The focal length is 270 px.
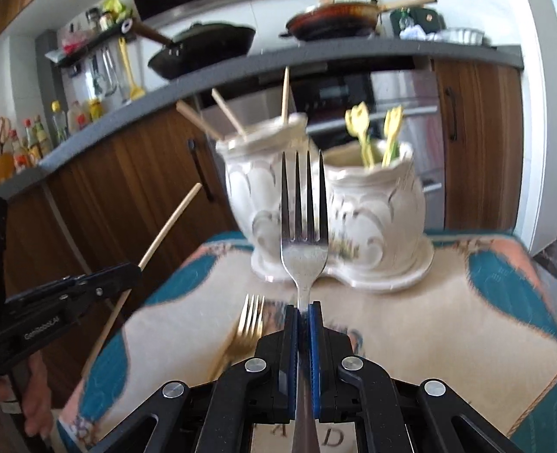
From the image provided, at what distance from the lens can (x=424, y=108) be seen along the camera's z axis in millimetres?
530

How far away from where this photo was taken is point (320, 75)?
0.62 m

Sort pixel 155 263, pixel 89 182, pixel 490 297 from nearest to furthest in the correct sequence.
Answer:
pixel 490 297 < pixel 89 182 < pixel 155 263

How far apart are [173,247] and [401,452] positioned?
67.4cm

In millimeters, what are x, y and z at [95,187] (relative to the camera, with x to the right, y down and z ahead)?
(-460, -105, 548)

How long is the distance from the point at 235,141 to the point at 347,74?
0.49 meters

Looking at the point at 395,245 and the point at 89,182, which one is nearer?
the point at 395,245

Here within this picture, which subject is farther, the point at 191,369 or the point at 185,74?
the point at 185,74

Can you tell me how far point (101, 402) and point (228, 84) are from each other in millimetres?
637

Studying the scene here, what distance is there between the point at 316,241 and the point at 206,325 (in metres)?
0.18

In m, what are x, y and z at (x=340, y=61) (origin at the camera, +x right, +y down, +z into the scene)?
(0.149, -0.434, 0.585)

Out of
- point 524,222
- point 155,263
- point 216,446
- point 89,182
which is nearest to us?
point 216,446

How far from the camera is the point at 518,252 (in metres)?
0.20

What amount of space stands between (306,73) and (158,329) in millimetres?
653

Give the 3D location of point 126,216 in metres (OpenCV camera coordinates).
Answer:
(-0.382, -0.031, 0.592)

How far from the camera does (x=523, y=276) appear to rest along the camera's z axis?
0.17 m

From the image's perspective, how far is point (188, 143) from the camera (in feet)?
1.77

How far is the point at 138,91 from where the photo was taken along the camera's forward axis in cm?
92.0

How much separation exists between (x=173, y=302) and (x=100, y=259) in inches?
19.70

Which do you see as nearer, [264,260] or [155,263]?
[264,260]

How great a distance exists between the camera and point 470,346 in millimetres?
140

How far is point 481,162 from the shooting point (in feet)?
2.15

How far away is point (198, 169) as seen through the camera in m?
0.56
